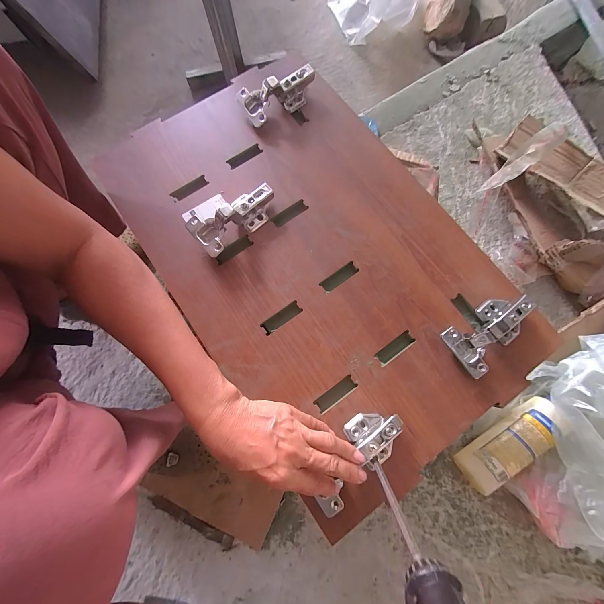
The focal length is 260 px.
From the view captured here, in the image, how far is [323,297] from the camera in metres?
0.33

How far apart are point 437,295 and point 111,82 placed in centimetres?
115.4

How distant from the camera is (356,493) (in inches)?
11.02

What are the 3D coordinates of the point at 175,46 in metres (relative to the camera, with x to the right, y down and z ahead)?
(-0.423, -0.854, 0.870)

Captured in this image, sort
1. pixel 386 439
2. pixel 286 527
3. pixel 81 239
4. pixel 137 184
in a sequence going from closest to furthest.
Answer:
1. pixel 81 239
2. pixel 386 439
3. pixel 137 184
4. pixel 286 527

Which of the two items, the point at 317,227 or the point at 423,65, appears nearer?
the point at 317,227

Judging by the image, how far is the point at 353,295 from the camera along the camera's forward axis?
330 millimetres

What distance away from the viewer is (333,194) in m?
0.36

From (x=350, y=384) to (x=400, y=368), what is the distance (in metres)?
0.06

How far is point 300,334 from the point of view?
0.32 meters

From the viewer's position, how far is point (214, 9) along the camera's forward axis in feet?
1.62

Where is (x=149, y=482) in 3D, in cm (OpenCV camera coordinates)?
(-26.2, 31.1, 44.7)

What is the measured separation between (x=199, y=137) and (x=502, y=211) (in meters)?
0.61

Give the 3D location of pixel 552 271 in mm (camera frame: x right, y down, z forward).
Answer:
(481, -59, 500)

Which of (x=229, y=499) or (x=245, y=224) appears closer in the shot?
(x=245, y=224)

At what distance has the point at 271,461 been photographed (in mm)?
222

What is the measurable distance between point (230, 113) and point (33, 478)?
1.465ft

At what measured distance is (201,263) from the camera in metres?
0.34

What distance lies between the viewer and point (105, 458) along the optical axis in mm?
161

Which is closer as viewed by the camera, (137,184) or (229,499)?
(137,184)

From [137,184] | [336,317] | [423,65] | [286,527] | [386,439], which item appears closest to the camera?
[386,439]

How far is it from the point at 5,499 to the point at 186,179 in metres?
0.36

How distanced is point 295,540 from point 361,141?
0.64 metres
